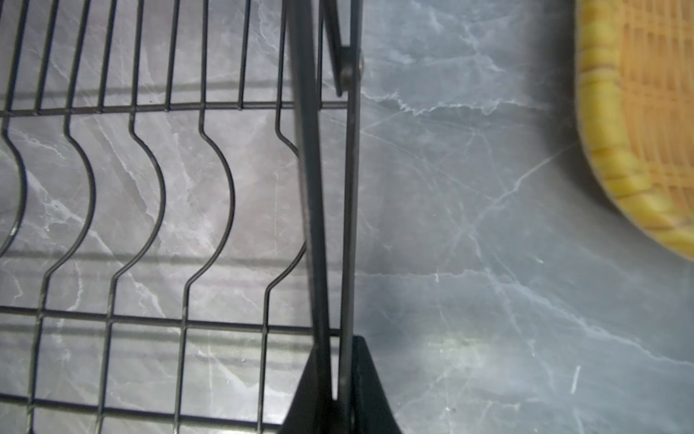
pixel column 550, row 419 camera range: 10.9 centimetres
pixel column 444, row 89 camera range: 12.7 centimetres
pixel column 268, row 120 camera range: 13.5 centimetres
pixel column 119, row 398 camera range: 13.1 centimetres
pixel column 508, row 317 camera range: 11.4 centimetres
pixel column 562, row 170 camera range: 11.7 centimetres
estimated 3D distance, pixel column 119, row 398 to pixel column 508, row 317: 20.5 centimetres
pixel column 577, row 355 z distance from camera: 11.1 centimetres
